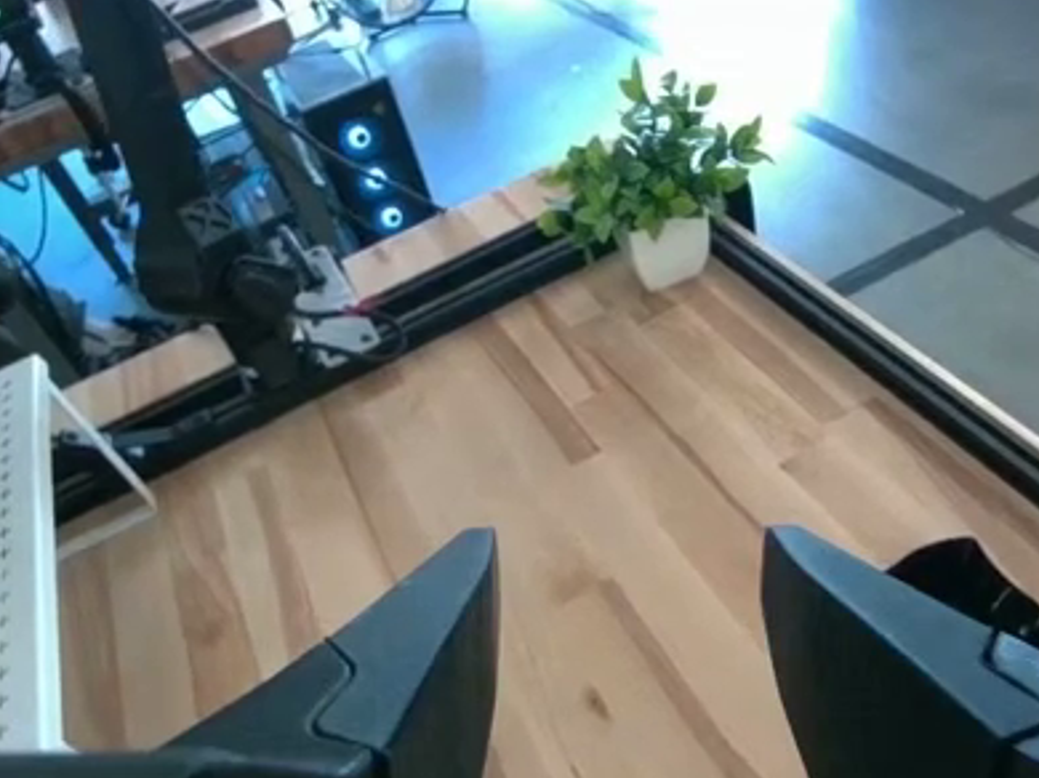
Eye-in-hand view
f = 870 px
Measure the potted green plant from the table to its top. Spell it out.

One hundred forty-four millimetres

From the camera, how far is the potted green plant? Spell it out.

Six hundred twenty-seven millimetres

